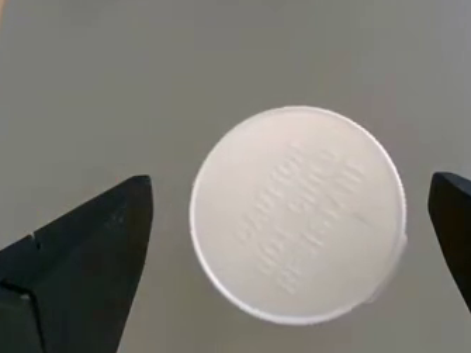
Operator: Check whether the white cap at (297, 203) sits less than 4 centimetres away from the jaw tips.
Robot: yes
